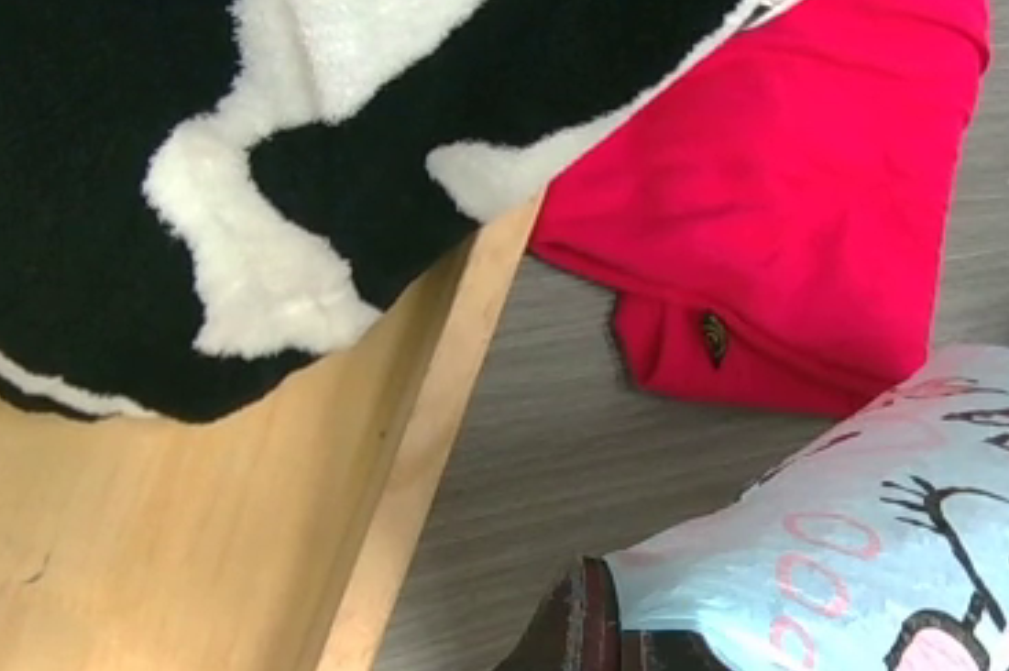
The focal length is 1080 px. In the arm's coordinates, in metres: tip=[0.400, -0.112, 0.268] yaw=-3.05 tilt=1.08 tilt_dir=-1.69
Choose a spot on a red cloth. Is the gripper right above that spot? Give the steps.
Red cloth: pixel (768, 199)
Spot straight below the gripper: (395, 609)
Offset right in the picture ~ 0.144 m
Offset up in the picture ~ 0.161 m
Picture right, in the arm's axes = (cos(yaw), sin(yaw)) = (cos(-3.05), sin(-3.05)) = (-0.996, -0.091)
Picture up, in the arm's axes = (-sin(yaw), cos(yaw)) = (0.091, -0.996)
Move = offset right * picture right + offset up * picture up = 0.144 * (-0.996, -0.091) + 0.161 * (0.091, -0.996) = (-0.129, -0.173) m
New position = tip + move = (0.400, -0.112) + (-0.129, -0.173) = (0.271, -0.285) m
Distance to move = sqrt((-0.129)**2 + (-0.173)**2) = 0.216 m
Lined up (within 0.02 m)? 0.216 >= 0.02, so no
